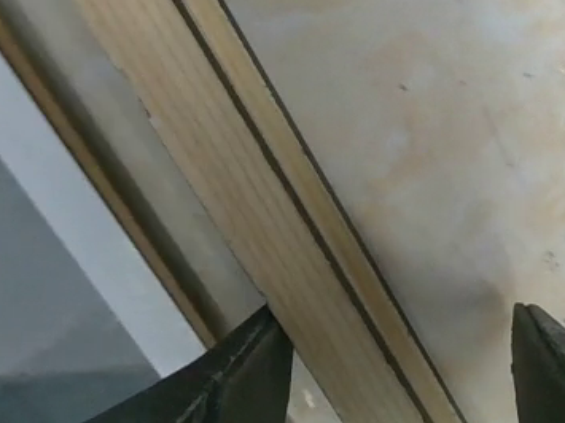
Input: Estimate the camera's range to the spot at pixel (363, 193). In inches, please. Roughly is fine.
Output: 6 in from the camera.
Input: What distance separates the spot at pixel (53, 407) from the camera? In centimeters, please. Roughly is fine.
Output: 16 cm from the camera.
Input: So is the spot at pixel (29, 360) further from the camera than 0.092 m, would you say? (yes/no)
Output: yes
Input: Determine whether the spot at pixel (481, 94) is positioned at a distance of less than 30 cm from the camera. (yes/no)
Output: yes
